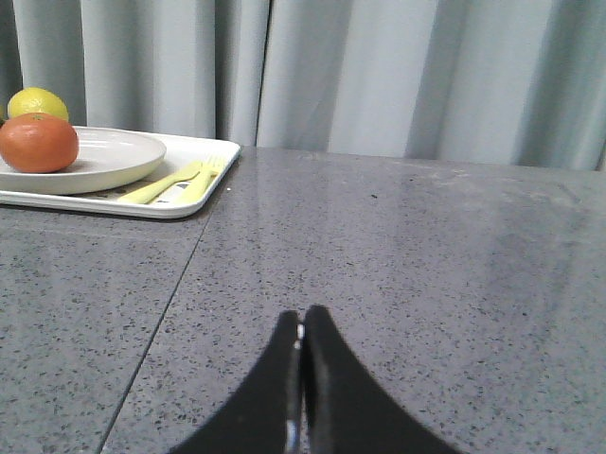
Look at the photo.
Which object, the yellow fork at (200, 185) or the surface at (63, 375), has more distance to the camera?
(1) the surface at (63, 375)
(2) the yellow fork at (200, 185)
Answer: 2
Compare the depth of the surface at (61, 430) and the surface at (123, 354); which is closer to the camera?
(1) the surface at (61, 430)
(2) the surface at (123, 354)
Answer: 1
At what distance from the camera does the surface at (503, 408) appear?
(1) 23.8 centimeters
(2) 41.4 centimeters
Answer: 1
